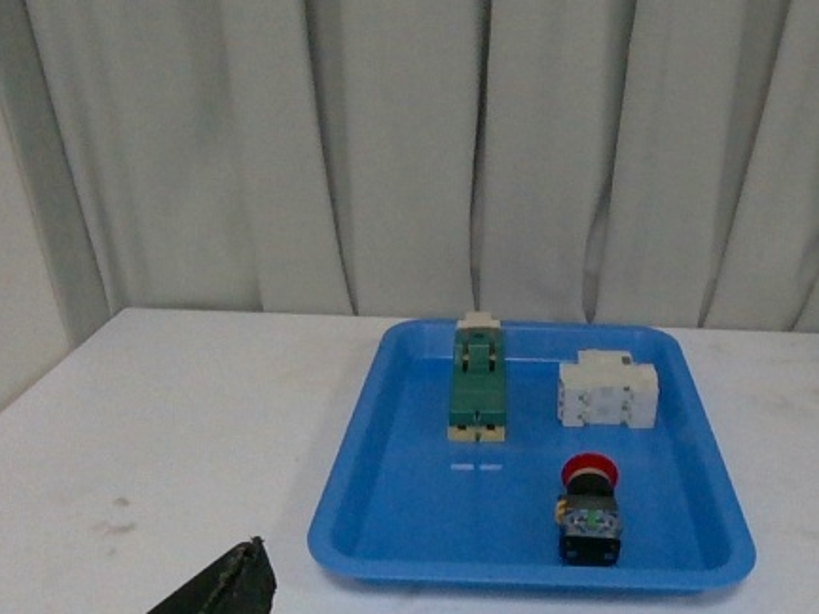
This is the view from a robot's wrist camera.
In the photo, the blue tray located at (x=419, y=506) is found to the left of the gripper.
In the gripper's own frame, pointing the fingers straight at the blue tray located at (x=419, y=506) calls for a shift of 6.1 cm left and 25.5 cm down.
